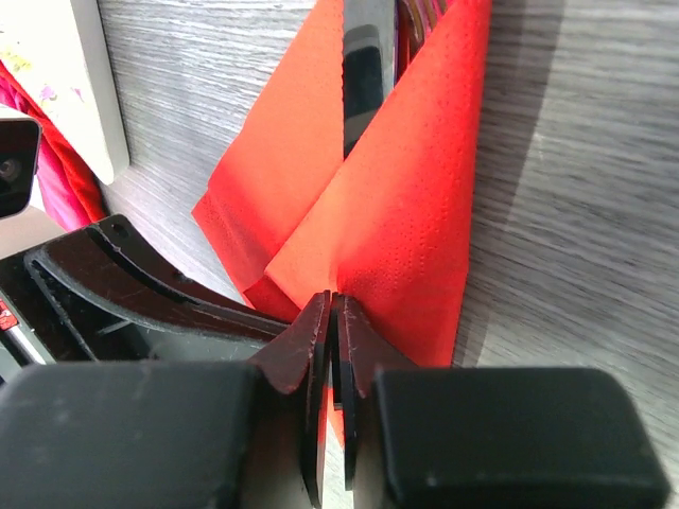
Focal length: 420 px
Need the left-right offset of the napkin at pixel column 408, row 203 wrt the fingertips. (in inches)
Estimate: 0.8 inches right.
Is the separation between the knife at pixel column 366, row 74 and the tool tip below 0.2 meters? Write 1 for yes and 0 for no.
1
